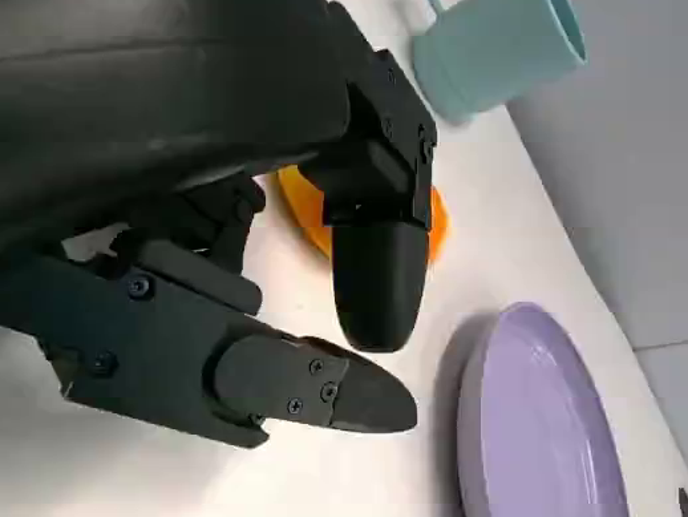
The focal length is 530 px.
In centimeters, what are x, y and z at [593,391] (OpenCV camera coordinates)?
(17.4, 9.3, 35.8)

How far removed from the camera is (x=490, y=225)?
36.9cm

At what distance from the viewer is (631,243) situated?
50.1cm

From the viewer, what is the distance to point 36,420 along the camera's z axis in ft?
0.43

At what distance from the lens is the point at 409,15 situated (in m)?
0.37

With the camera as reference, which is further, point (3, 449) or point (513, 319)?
point (513, 319)

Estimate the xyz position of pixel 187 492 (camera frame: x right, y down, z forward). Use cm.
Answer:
(-4.6, 7.0, 15.3)

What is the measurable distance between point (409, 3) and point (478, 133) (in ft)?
0.35

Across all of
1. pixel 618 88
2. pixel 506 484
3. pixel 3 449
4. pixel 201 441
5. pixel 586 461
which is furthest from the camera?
pixel 618 88

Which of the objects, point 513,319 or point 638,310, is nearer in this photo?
point 513,319

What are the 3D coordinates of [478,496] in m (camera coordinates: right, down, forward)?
(0.058, 0.104, 0.222)

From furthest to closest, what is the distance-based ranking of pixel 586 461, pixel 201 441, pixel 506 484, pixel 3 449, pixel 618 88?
pixel 618 88
pixel 586 461
pixel 506 484
pixel 201 441
pixel 3 449

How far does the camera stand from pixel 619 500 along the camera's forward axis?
331 millimetres

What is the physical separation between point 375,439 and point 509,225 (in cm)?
23.1

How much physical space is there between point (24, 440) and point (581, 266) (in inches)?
19.02

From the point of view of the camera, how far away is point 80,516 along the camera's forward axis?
0.432 ft

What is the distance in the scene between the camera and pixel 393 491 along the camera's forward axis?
21.6 centimetres

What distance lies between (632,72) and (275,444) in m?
0.44

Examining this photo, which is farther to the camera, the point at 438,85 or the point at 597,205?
the point at 597,205

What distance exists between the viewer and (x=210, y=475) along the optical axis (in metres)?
0.16

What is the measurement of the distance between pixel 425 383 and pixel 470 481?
0.05m

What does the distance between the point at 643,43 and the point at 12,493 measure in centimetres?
51.2

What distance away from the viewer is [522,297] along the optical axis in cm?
37.2
